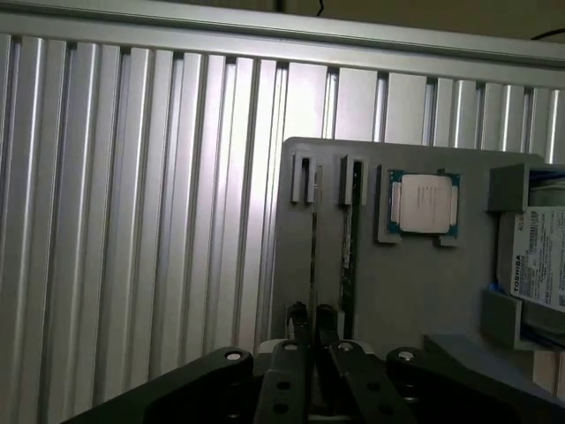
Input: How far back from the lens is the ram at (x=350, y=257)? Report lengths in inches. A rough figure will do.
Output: Around 10 inches
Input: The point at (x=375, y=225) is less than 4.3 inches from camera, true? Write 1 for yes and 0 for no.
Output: 0
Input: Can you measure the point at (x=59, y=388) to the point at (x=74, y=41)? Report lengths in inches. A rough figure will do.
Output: Around 10 inches
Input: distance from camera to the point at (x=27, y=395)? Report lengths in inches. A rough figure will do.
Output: Around 10 inches
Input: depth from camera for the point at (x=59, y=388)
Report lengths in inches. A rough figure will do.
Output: Around 10 inches
